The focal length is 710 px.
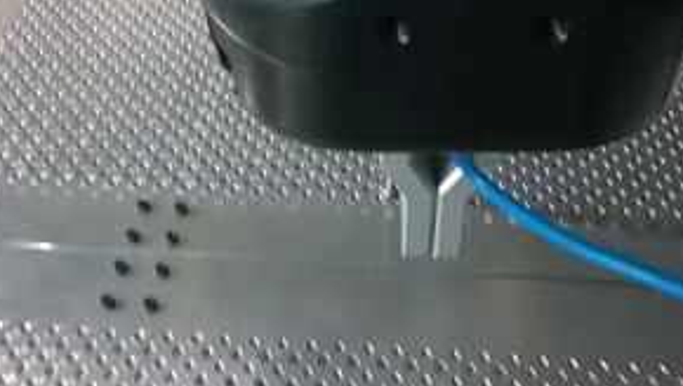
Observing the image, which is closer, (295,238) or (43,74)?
(295,238)

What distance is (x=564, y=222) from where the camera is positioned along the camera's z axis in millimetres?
565

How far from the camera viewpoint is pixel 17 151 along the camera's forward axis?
2.065 feet

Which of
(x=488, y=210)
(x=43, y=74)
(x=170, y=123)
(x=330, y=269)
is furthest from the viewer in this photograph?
(x=43, y=74)

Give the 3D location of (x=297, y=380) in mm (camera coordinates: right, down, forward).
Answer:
(-29, 125, 479)

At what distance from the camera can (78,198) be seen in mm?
592

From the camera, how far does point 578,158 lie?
24.05 inches

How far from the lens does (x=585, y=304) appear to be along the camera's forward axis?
20.18 inches

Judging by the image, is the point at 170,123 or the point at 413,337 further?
the point at 170,123

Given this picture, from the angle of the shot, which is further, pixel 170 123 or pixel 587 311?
pixel 170 123

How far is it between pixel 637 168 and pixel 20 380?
0.502 metres

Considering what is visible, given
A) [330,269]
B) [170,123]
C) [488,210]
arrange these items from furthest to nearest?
[170,123], [488,210], [330,269]

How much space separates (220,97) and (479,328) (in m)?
0.327

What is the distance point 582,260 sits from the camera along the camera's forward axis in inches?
21.26

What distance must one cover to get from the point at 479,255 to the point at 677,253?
153 mm

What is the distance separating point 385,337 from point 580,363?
0.135 m

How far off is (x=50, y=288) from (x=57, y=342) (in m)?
0.048

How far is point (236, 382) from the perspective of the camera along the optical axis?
48.0 centimetres

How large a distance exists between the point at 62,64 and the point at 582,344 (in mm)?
538

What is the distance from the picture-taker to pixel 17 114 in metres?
0.660

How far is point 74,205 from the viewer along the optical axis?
1.926 feet

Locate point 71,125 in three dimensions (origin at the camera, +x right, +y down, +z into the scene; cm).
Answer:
(-23.8, -5.9, 65.0)

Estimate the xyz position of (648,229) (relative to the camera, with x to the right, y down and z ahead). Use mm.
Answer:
(244, 29, 558)
